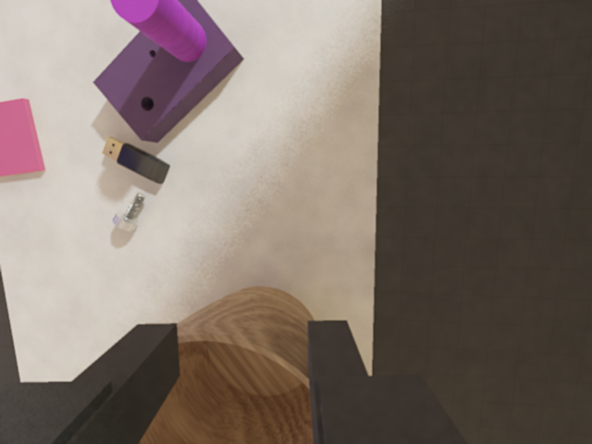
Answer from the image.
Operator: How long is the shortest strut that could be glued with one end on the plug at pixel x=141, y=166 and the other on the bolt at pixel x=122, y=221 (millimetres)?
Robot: Roughly 10 millimetres
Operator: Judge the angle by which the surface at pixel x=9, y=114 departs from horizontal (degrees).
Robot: Roughly 0°
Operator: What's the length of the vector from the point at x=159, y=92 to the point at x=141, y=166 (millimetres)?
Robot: Roughly 48 millimetres
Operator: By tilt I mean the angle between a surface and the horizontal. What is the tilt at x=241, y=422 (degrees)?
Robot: Roughly 79°
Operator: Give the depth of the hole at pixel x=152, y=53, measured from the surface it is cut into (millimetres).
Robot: Roughly 4 millimetres
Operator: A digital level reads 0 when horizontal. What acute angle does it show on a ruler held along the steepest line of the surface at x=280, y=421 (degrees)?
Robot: Roughly 78°
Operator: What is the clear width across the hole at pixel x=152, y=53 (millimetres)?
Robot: Roughly 4 millimetres
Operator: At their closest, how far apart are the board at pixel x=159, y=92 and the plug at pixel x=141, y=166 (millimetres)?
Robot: Roughly 8 millimetres
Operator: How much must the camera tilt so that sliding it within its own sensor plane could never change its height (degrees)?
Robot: Roughly 12°
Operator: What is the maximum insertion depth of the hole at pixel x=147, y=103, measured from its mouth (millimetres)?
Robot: Roughly 11 millimetres
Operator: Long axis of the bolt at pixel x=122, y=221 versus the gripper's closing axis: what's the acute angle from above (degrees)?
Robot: Roughly 52°
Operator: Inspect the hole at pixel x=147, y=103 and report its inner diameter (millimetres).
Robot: Roughly 8 millimetres
